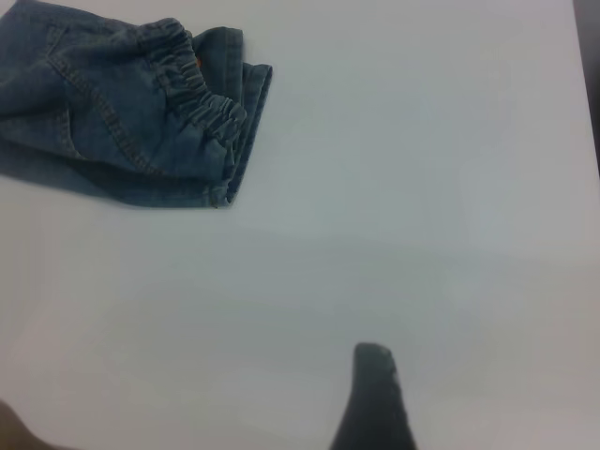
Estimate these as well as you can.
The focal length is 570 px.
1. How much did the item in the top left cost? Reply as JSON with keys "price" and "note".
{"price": null, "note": "can't tell the price from a photo"}
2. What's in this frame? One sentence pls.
A folded piece of blue denim clothing with a gathered elastic edge lies on a plain white surface, with dark blurry shapes at the bottom edge that are probably the gripper's fingers.
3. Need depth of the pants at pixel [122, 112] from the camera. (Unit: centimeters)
47.7
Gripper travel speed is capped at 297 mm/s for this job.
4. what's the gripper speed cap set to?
297 mm/s
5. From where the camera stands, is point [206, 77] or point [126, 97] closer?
point [126, 97]
